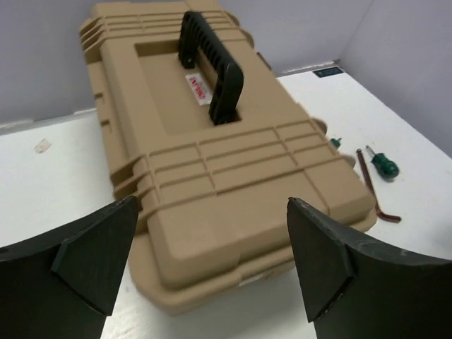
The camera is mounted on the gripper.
With the gripper as reference, the toolbox located at (233, 212) sits to the right.
The distance between the camera and the toolbox located at (233, 212) comes out to 22.4 centimeters.
